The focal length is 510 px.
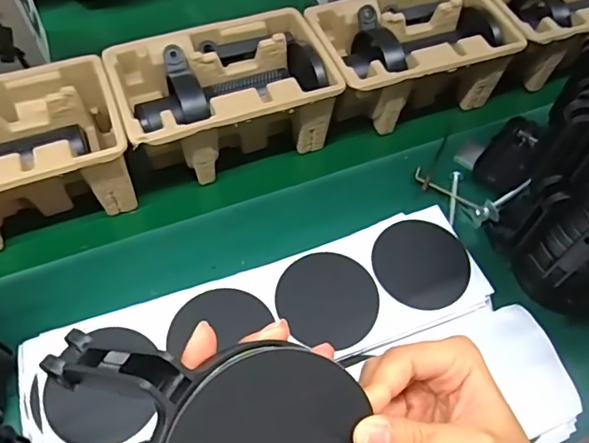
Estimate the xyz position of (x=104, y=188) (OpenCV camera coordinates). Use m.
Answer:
(-0.191, -0.033, 0.522)

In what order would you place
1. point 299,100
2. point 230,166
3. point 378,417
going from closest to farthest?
1. point 378,417
2. point 299,100
3. point 230,166

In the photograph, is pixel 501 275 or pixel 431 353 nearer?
pixel 431 353

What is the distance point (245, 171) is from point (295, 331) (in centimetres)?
22.9

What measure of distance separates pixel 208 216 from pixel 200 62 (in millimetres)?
166

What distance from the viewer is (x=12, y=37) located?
607 mm

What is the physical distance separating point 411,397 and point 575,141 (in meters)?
0.240

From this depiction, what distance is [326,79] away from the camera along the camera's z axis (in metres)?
0.544

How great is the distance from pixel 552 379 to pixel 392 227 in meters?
0.198

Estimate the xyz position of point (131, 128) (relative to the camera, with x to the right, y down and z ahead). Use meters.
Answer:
(-0.154, -0.088, 0.490)

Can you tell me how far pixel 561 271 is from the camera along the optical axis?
45.2 cm

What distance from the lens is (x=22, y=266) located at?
1.763 ft

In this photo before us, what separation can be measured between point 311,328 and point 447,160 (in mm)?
274

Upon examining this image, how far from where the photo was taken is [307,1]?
82.4 cm

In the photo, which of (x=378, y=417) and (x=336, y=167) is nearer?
(x=378, y=417)

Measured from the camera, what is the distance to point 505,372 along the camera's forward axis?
48.2cm

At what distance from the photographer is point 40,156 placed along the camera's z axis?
46.7cm

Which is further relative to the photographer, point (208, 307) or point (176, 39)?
point (176, 39)

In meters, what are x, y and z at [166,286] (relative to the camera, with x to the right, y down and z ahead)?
(-0.128, 0.065, 0.520)

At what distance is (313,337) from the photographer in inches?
17.95

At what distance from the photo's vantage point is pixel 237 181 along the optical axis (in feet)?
2.006

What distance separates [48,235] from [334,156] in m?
0.340

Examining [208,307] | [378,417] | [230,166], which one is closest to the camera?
[378,417]
